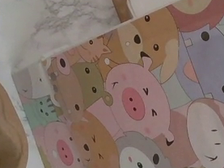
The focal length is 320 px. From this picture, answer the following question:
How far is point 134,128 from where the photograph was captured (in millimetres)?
255

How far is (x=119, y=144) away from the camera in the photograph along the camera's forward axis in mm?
271

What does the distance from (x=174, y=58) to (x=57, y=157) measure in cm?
18.7

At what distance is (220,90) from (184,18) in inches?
2.02

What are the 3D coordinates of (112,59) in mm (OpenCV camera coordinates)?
(1, -19, 248)

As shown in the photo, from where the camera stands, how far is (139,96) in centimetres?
24.1

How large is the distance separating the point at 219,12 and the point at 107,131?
5.49 inches

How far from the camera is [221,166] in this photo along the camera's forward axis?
21.7cm

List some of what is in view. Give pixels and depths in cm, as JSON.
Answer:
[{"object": "cartoon-animal paper bag", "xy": [171, 116], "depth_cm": 22.9}]

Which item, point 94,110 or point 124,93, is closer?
point 124,93

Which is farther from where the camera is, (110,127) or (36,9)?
(36,9)

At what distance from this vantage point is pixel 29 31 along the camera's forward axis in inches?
15.12

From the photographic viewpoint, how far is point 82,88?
0.917 ft

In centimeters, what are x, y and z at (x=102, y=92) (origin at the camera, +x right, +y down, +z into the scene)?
(-0.8, 0.7, 26.5)

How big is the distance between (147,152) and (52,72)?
0.382ft

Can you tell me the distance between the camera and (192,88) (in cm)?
21.1

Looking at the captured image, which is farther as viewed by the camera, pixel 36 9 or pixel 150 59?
pixel 36 9

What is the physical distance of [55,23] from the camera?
0.420 m
